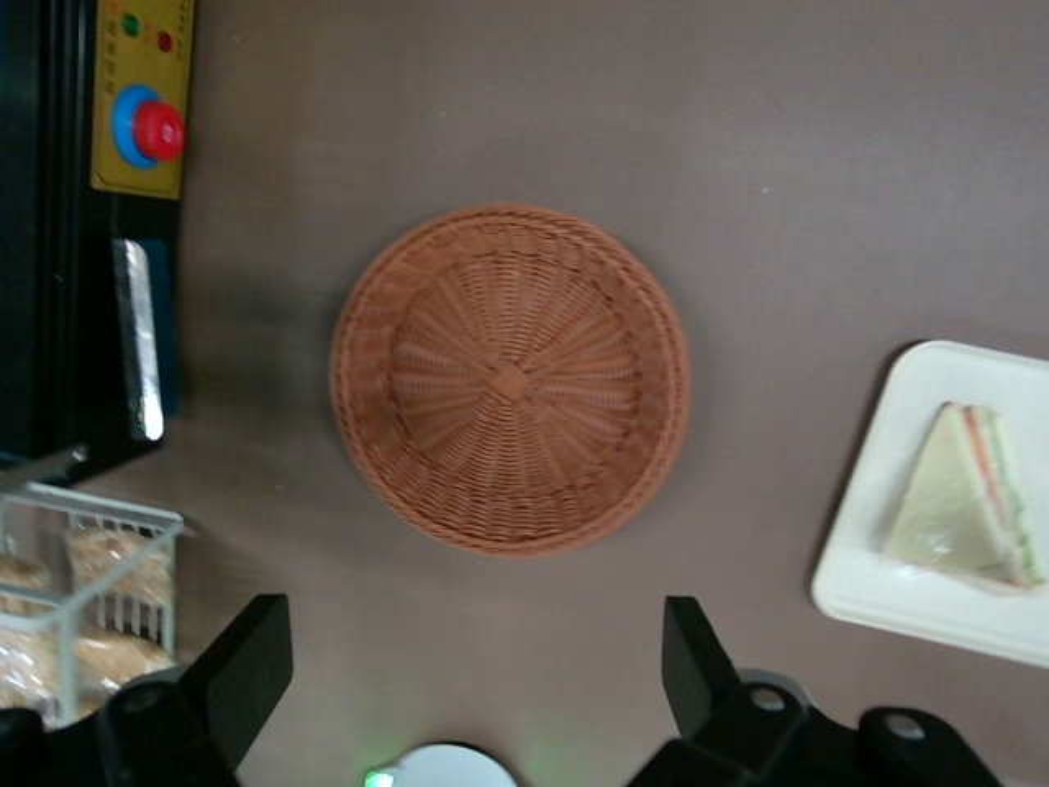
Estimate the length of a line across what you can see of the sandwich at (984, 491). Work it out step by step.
Physical size ≈ 13.7 cm
Opposite edges: (958, 577), (1004, 431)
Size in pixels = √((1004 − 958)² + (577 − 431)²) = 153 px
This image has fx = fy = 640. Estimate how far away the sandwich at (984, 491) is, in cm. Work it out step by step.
Depth = focal length × physical size / size in pixels = 640 × 13.7 / 153 = 57.3 cm
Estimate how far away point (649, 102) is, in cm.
49.5
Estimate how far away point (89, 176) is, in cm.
43.9
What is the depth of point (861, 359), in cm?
52.8
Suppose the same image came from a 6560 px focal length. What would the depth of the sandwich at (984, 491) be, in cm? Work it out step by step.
Depth = focal length × physical size / size in pixels = 6560 × 13.7 / 153 = 587.4 cm
